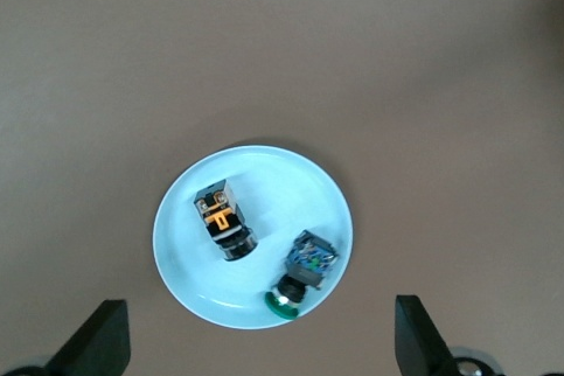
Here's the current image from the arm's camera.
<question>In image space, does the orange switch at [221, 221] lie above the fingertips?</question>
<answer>yep</answer>
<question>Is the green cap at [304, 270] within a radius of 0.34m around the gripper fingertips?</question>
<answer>yep</answer>
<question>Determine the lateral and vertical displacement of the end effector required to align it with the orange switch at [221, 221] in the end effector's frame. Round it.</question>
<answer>5cm left / 3cm down</answer>
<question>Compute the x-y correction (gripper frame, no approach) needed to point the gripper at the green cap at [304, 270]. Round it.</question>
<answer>2cm right / 8cm down</answer>
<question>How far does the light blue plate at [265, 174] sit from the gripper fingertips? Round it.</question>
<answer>26cm</answer>
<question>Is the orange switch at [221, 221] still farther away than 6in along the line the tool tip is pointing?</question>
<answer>yep</answer>
